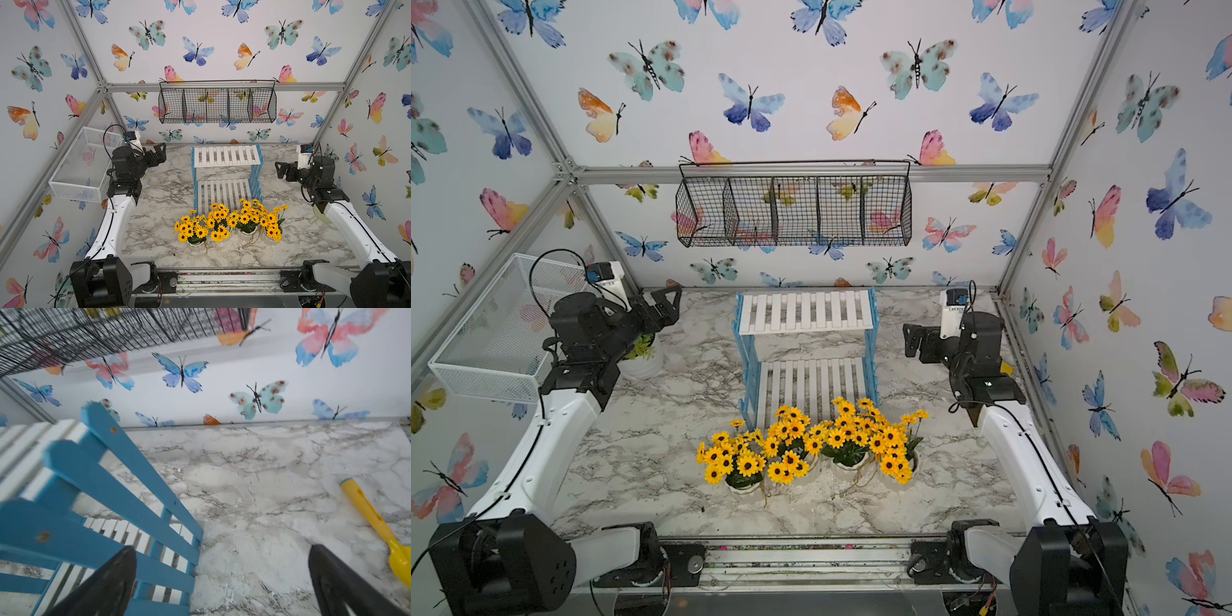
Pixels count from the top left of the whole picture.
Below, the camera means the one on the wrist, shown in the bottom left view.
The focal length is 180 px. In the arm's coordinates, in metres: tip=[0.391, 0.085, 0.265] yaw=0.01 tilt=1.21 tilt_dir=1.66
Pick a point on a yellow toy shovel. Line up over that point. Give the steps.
Yellow toy shovel: at (405, 559)
Where the gripper would land: (251, 606)
Offset right in the image ≈ 0.228 m
Offset up in the image ≈ 0.047 m
Image right, in the arm's axes = (cos(yaw), sin(yaw)) = (cos(0.01), sin(0.01)) = (1.000, 0.010)
Image up, in the arm's axes = (-sin(yaw), cos(yaw)) = (-0.010, 1.000)
Move = offset right * image right + offset up * image up = 0.228 * (1.000, 0.010) + 0.047 * (-0.010, 1.000) = (0.228, 0.049) m
Target = tip + move = (0.391, 0.085) + (0.228, 0.049) = (0.619, 0.134) m
Distance to move = sqrt(0.228^2 + 0.049^2) = 0.233 m
Lined up to begin with (within 0.02 m)? 0.233 >= 0.02, so no
